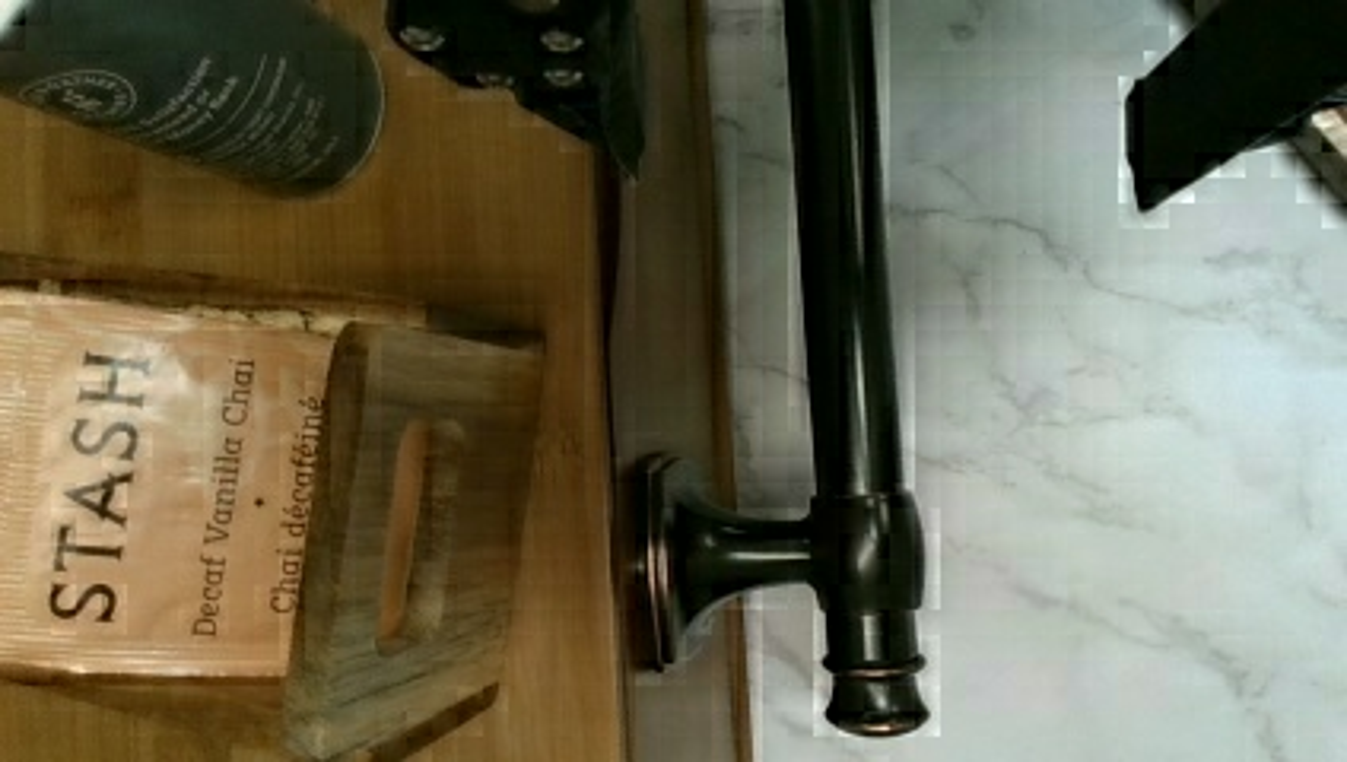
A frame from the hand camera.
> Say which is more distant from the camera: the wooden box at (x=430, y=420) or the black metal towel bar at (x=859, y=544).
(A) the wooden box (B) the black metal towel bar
B
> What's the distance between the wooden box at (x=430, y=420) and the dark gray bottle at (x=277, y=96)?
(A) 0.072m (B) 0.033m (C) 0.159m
A
